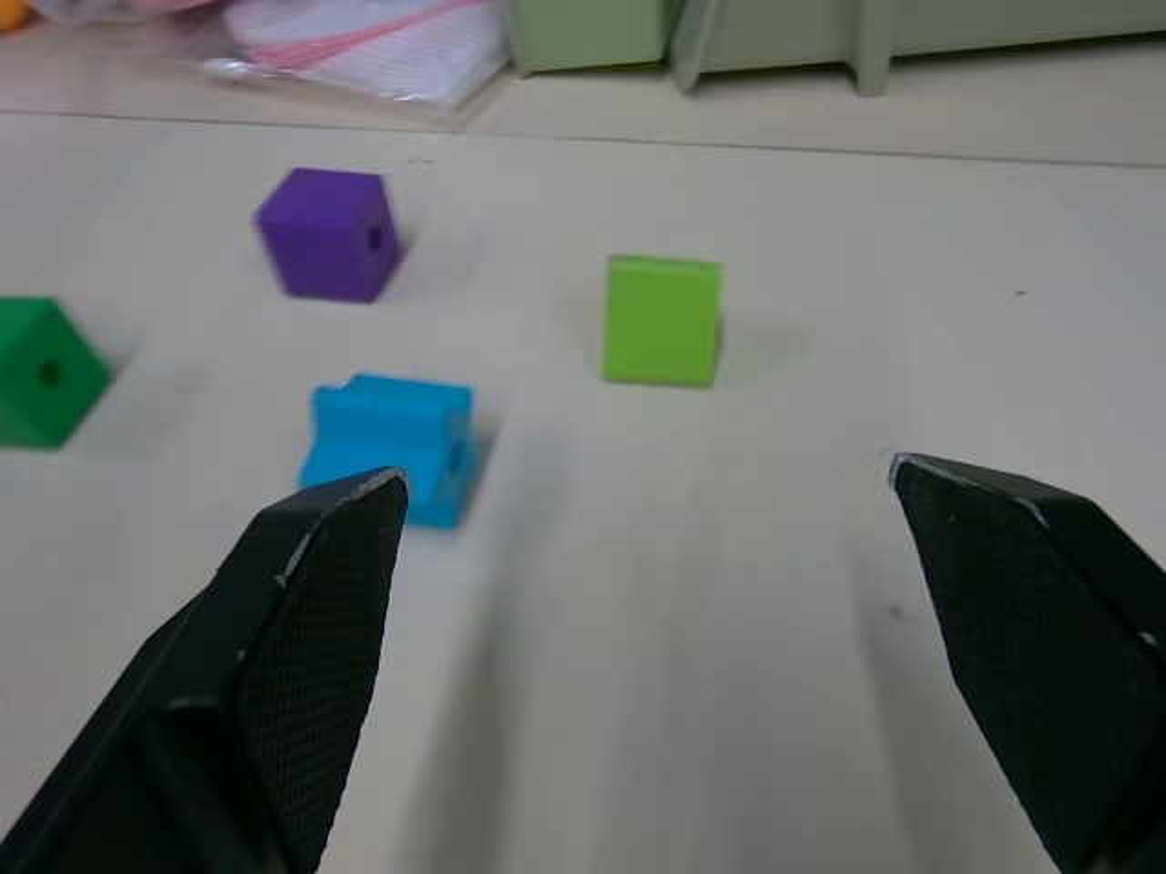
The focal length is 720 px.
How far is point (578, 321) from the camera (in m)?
0.205
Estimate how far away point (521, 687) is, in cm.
13.5
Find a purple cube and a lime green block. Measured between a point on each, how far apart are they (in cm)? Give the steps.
Purple cube: pixel (325, 223), depth ≈ 19.9 cm
Lime green block: pixel (662, 301), depth ≈ 18.0 cm
Difference in the image plane ≈ 9.6 cm
Depth difference = 19.9 − 18.0 = 1.9 cm
Straight-line distance = √(difference in the image plane² + depth difference²) = √(9.6² + 1.9²) = 9.8 cm
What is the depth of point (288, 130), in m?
0.308
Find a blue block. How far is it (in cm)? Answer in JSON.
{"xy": [374, 423], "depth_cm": 14.9}
